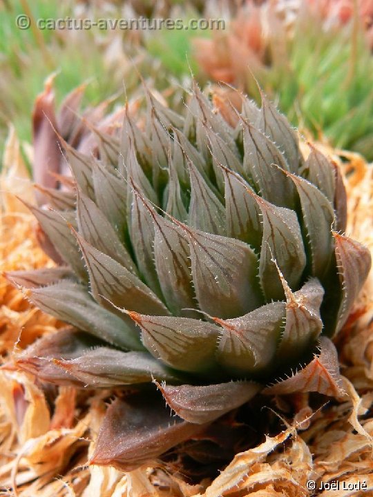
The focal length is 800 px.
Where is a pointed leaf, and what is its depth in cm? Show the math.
Position in the image: (115, 368)
Edges: (54, 363), (179, 378)
Apparent size = sqrt((179 - 54)**2 + (378 - 363)**2) = 126 px
True size ~ 1.9 cm
Distance from the camera = focal length * true size / apparent size = 800 * 1.9 / 126 = 12.1 cm
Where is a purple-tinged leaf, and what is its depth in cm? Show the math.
Position in the image: (45, 140)
Edges: (43, 201), (46, 81)
Apparent size = sqrt((46 - 43)**2 + (201 - 81)**2) = 120 px
True size ~ 2.6 cm
Distance from the camera = focal length * true size / apparent size = 800 * 2.6 / 120 = 17.3 cm
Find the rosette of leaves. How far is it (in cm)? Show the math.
Position in the image: (192, 273)
Edges: (92, 460), (286, 121)
Apparent size = sqrt((286 - 92)**2 + (460 - 121)**2) = 391 px
True size ~ 5.9 cm
Distance from the camera = focal length * true size / apparent size = 800 * 5.9 / 391 = 12.1 cm
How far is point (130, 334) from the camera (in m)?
0.126
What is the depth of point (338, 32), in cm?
21.0
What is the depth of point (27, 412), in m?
0.138
